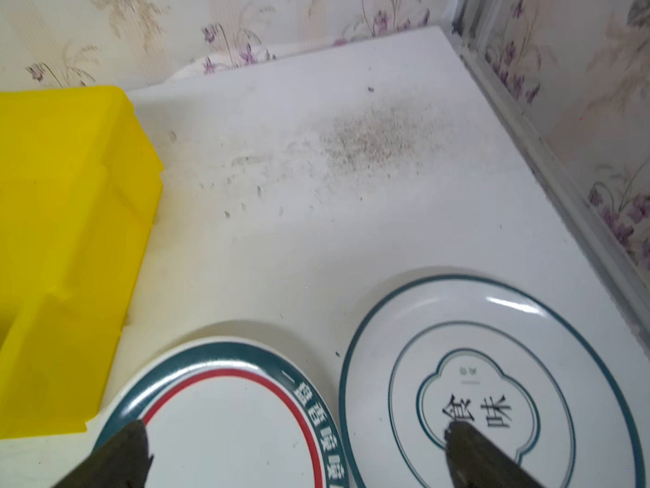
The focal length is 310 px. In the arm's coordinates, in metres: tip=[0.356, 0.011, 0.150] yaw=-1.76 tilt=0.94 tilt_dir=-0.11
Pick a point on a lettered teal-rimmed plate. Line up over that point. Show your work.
Lettered teal-rimmed plate: pixel (462, 350)
Spot straight below the gripper: (311, 431)
Error right in the image ≈ 0.117 m
Error up in the image ≈ 0.051 m
Image right, in the arm's axes = (cos(yaw), sin(yaw)) = (cos(-1.76), sin(-1.76)) = (-0.188, -0.982)
Image up, in the arm's axes = (-sin(yaw), cos(yaw)) = (0.982, -0.188)
Move = error right · image right + error up · image up = 0.117 · (-0.188, -0.982) + 0.051 · (0.982, -0.188) = (0.028, -0.124) m
Target = tip + move = (0.356, 0.011) + (0.028, -0.124) = (0.384, -0.113) m
Length of the move = √(0.028² + (-0.124)²) = 0.127 m
Lined up before the move (within 0.02 m)? 0.127 ≥ 0.02, so no
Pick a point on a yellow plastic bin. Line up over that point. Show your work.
Yellow plastic bin: pixel (3, 190)
Spot straight below the gripper: (311, 431)
Error right in the image ≈ -0.328 m
Error up in the image ≈ 0.219 m
Image right, in the arm's axes = (cos(yaw), sin(yaw)) = (cos(-1.76), sin(-1.76)) = (-0.188, -0.982)
Image up, in the arm's axes = (-sin(yaw), cos(yaw)) = (0.982, -0.188)
Move = error right · image right + error up · image up = -0.328 · (-0.188, -0.982) + 0.219 · (0.982, -0.188) = (0.277, 0.281) m
Target = tip + move = (0.356, 0.011) + (0.277, 0.281) = (0.633, 0.292) m
Length of the move = √(0.277² + 0.281²) = 0.395 m
Lined up before the move (within 0.02 m)? 0.395 ≥ 0.02, so no
